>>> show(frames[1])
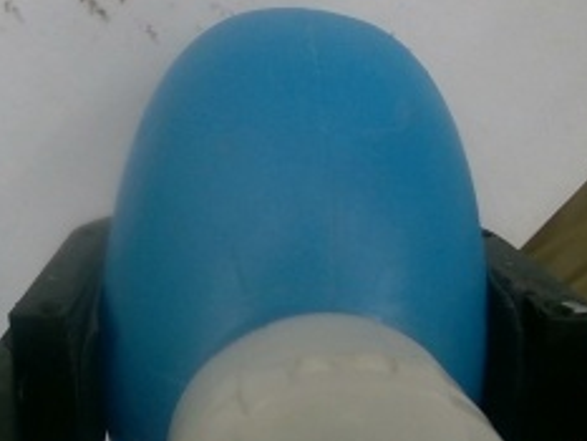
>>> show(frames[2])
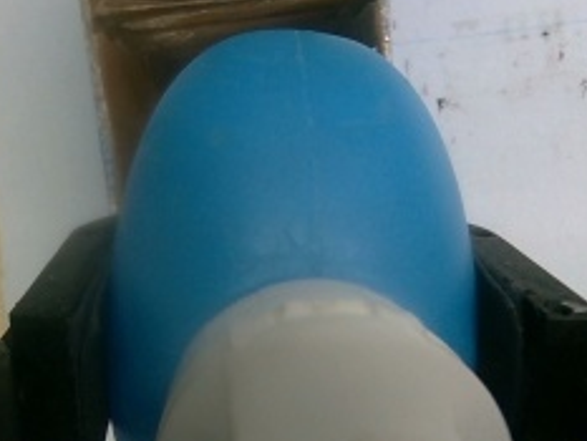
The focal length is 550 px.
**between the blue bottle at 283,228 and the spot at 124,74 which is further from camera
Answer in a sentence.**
The spot at 124,74 is farther.

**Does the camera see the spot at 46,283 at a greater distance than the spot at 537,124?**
Nope.

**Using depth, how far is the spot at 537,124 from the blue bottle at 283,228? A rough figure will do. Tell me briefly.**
Looks like 34 cm.

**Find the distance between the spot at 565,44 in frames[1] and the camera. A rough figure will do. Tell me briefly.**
27 cm, roughly.

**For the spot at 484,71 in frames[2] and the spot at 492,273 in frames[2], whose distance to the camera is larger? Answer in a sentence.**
The spot at 484,71 in frames[2] is further away.

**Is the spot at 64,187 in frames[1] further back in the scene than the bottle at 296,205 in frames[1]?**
Yep.

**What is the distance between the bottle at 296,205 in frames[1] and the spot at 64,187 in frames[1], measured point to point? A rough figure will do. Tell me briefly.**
roughly 20 cm

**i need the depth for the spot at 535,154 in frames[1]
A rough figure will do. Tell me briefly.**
28 cm or so.

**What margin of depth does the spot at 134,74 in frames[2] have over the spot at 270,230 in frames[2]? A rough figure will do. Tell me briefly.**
15 cm, approximately.

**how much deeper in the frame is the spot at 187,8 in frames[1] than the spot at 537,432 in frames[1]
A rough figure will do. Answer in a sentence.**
That's about 16 cm.

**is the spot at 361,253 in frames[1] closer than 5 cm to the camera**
Nope.

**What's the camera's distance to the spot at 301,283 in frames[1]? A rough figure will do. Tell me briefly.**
Approximately 7 cm.

